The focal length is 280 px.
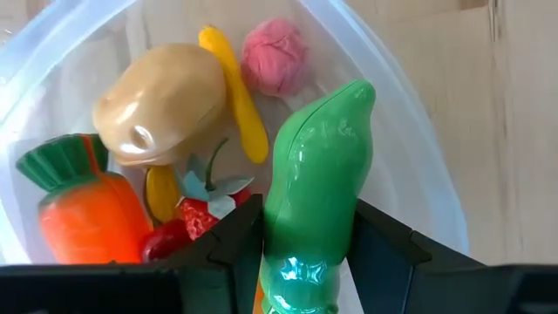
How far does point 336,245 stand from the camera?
0.083 meters

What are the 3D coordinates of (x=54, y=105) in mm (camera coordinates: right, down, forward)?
(-129, -31, 159)

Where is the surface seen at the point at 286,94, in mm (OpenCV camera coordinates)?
(2, -30, 133)

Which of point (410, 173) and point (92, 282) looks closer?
point (92, 282)

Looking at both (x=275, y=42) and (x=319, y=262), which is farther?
(x=275, y=42)

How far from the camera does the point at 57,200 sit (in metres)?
0.121

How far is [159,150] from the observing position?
0.375 feet

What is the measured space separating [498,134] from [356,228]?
101 millimetres

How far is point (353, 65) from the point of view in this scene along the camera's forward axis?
0.138 meters

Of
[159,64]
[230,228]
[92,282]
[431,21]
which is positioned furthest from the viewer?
[431,21]

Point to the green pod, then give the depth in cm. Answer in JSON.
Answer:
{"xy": [318, 188], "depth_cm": 7.9}

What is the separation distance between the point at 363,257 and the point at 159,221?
93 mm

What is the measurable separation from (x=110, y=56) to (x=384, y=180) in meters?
0.160

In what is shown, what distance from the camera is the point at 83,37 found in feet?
0.498

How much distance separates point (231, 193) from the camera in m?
0.123

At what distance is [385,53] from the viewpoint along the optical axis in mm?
136

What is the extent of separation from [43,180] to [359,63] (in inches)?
6.13

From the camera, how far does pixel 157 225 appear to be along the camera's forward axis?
0.423ft
